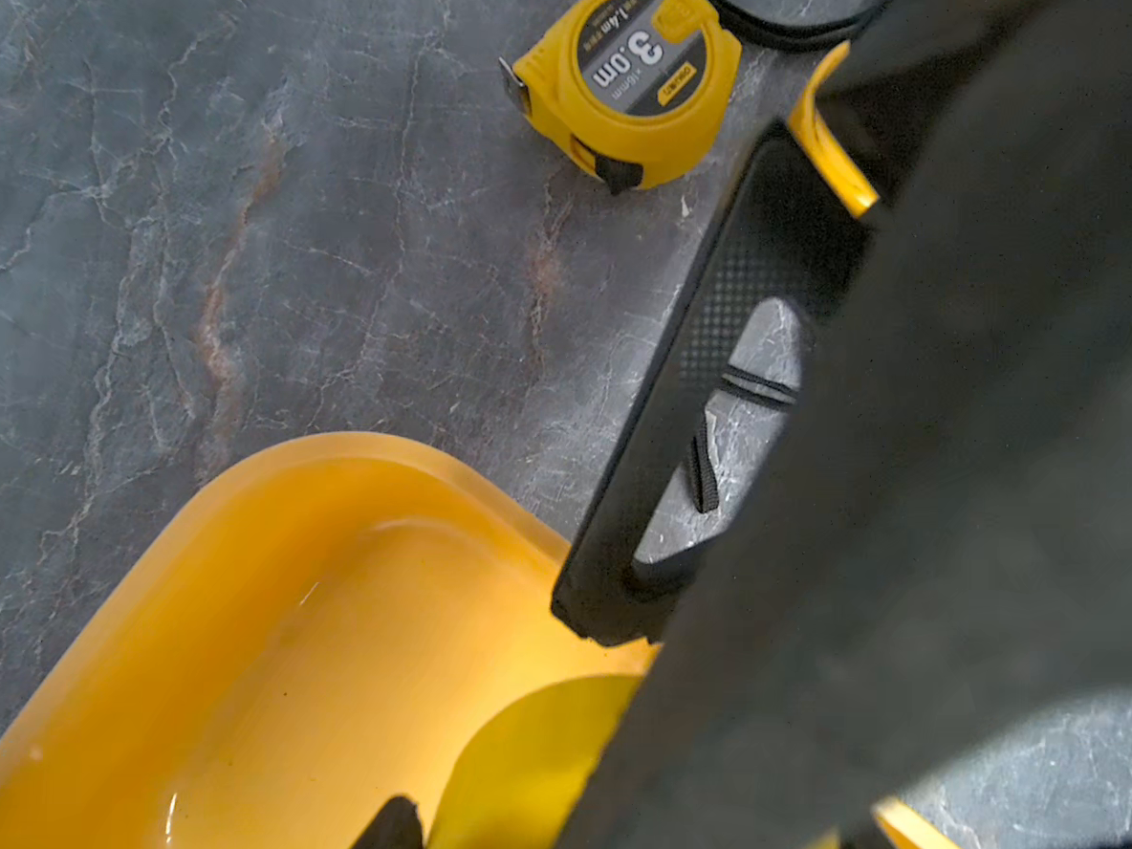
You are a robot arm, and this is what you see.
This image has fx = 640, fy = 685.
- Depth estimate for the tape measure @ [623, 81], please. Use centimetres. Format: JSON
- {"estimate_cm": 19.9}
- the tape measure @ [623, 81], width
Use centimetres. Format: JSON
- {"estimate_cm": 6.2}
